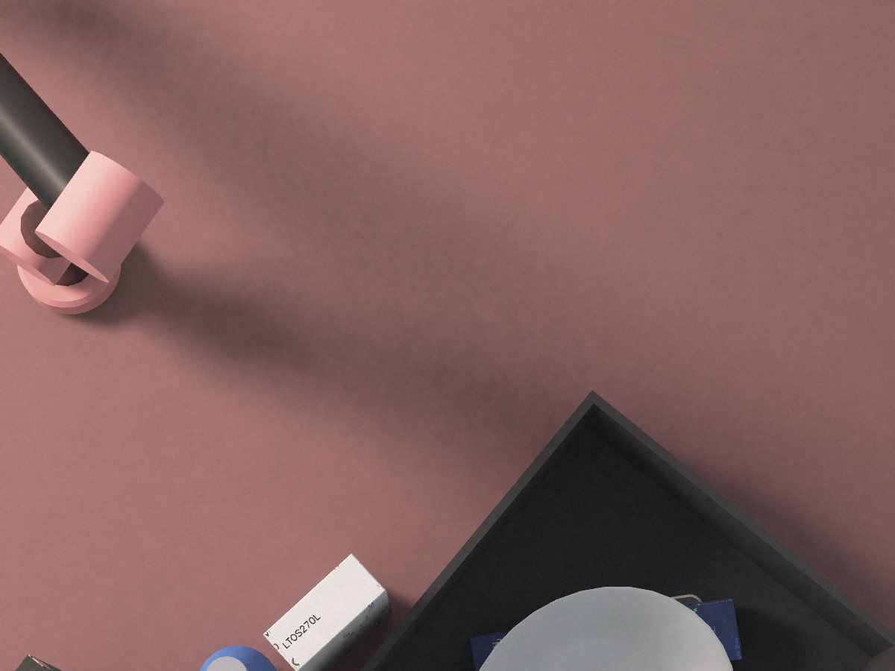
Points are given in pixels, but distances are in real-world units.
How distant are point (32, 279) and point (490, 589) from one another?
17.17 inches

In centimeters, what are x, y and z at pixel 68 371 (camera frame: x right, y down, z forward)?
(-30.3, 2.9, 221.0)

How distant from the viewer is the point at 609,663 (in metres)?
2.056

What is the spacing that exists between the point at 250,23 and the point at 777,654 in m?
0.664

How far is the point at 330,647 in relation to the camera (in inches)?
79.80

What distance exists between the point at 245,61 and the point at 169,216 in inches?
5.62

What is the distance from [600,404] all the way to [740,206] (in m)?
0.249

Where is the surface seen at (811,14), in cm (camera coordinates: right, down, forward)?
(29.7, -26.2, 226.2)

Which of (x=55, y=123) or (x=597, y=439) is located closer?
(x=55, y=123)

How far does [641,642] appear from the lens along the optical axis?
6.748 feet

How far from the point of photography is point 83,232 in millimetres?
1820

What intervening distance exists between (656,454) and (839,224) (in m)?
0.285

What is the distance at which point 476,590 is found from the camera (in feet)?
7.125

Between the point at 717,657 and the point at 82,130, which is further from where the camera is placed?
the point at 82,130

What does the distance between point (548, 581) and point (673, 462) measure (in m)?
0.167

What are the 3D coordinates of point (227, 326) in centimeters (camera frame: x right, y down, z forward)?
(-17.6, -0.7, 221.6)

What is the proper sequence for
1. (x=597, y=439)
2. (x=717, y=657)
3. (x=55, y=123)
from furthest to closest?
(x=597, y=439)
(x=717, y=657)
(x=55, y=123)

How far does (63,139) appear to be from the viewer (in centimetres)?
187.2

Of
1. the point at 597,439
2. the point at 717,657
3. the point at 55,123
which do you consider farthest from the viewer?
the point at 597,439

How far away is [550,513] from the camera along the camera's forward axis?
2.183 meters

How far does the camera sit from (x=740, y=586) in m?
2.171

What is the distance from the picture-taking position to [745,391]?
220.3 centimetres
